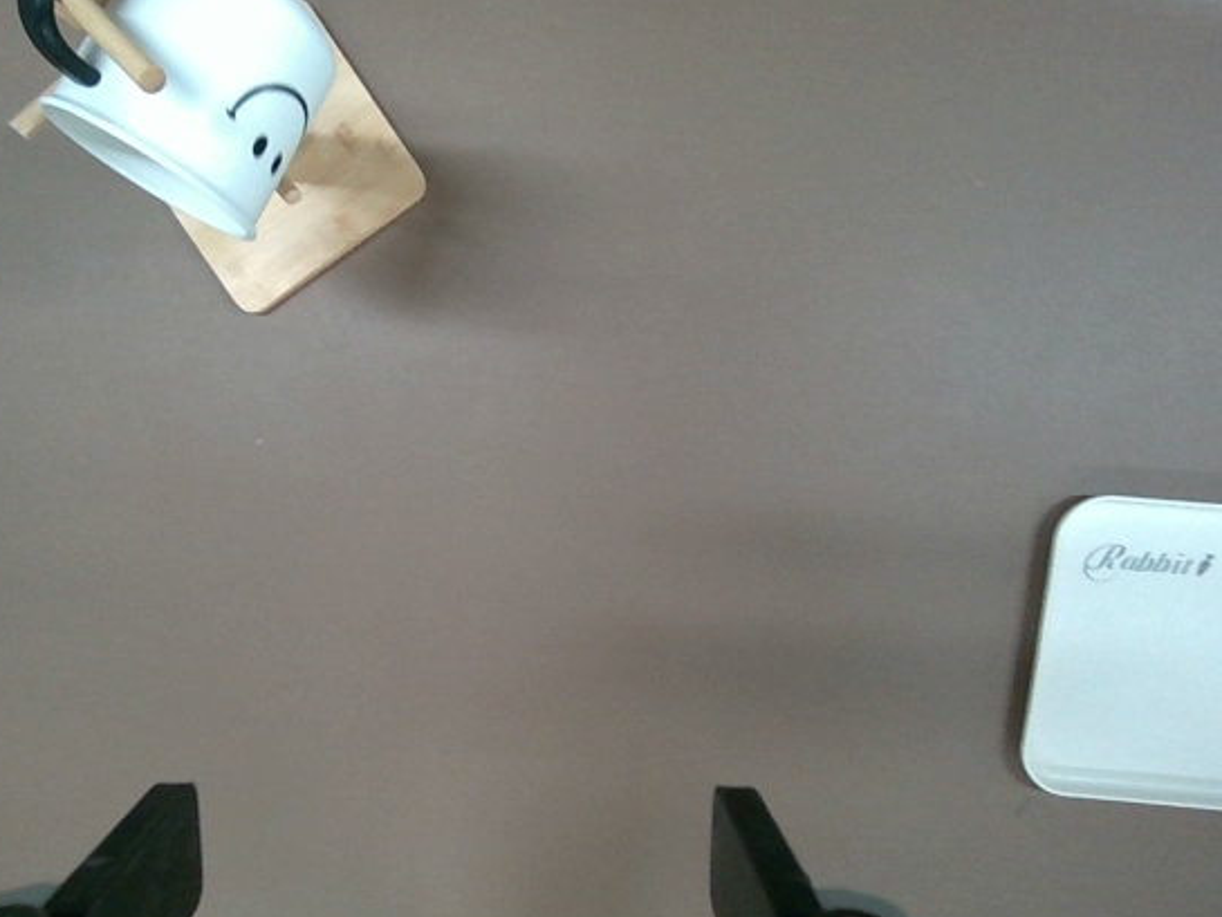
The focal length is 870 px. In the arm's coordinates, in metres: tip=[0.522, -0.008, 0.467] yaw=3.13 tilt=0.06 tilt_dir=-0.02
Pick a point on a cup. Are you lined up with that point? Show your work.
Cup: pixel (207, 142)
Spot straight below the gripper: (535, 533)
Gap right in the image ≈ -0.114 m
Gap up in the image ≈ 0.188 m
Image right, in the arm's axes = (cos(yaw), sin(yaw)) = (cos(3.13), sin(3.13)) = (-1.000, 0.012)
Image up, in the arm's axes = (-sin(yaw), cos(yaw)) = (-0.012, -1.000)
Move = gap right × image right + gap up × image up = -0.114 × (-1.000, 0.012) + 0.188 × (-0.012, -1.000) = (0.112, -0.189) m
New position = tip + move = (0.522, -0.008) + (0.112, -0.189) = (0.634, -0.197) m
Distance to move = √(0.112² + (-0.189)²) = 0.220 m
Lined up (within 0.02 m)? 0.220 ≥ 0.02, so no
